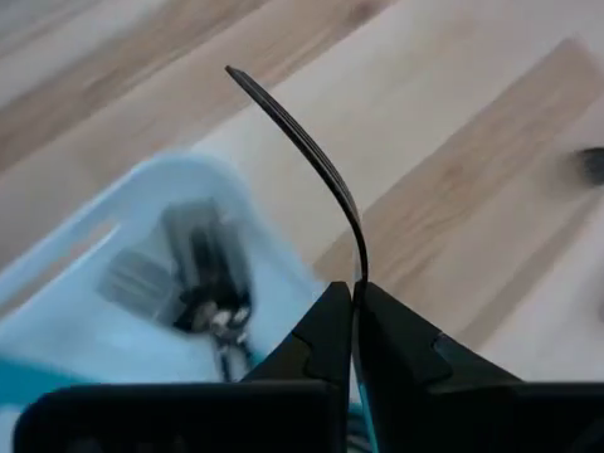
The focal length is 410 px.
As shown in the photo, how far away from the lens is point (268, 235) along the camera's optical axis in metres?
0.228

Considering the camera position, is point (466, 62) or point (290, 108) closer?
point (290, 108)

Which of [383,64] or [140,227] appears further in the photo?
[383,64]

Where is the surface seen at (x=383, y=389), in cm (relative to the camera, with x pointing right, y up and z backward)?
(1.6, -3.2, -7.8)

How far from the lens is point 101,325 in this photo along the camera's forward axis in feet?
0.665

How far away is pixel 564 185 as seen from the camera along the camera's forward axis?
0.265m

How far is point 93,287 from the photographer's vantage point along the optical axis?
0.206 m

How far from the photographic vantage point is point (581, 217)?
0.866 feet

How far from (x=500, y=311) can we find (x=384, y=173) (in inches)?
4.39

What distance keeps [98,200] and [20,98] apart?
67 mm

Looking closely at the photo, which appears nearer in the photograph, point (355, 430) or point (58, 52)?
point (355, 430)

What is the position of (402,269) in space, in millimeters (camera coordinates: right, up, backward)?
(59, -26, -239)

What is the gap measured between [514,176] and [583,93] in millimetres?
87

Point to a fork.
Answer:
(300, 131)

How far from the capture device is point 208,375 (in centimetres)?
20.7

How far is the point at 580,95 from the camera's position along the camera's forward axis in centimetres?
27.6

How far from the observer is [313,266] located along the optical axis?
9.07 inches

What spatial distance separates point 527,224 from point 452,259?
59mm
